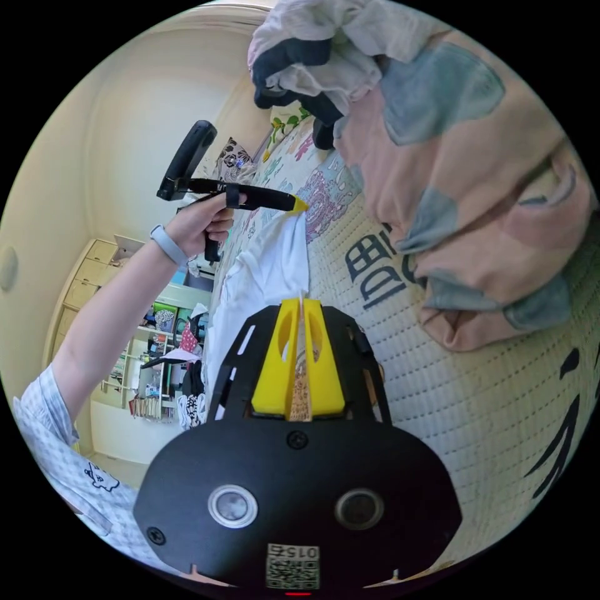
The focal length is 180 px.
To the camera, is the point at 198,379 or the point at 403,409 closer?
the point at 403,409

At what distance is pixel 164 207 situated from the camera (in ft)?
5.595

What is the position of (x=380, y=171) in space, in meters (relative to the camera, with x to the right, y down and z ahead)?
(0.044, -0.075, 0.076)

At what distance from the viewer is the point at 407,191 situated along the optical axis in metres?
0.067

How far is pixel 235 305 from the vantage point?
0.413m

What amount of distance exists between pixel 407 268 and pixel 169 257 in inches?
10.71

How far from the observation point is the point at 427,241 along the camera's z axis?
7.0 centimetres

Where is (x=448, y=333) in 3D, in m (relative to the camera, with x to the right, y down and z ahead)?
(0.079, 0.015, 0.074)

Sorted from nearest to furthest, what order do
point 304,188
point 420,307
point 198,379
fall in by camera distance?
1. point 420,307
2. point 304,188
3. point 198,379

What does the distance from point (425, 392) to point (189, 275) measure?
3442 mm

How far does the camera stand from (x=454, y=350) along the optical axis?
7.2 cm

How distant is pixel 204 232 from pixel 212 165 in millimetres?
1904

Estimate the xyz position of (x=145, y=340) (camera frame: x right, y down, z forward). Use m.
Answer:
(-2.497, 0.561, 2.153)

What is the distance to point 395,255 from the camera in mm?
118

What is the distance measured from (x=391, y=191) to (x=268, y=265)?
23.5 cm

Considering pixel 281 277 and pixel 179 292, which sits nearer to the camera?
pixel 281 277

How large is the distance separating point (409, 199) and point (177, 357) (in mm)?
1672

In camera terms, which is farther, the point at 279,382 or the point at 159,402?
the point at 159,402

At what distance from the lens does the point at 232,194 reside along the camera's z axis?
193mm

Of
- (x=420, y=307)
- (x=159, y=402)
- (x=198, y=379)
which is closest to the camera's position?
(x=420, y=307)

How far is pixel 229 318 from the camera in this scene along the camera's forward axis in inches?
17.03

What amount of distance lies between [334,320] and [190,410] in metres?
0.888

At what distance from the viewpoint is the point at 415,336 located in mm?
93
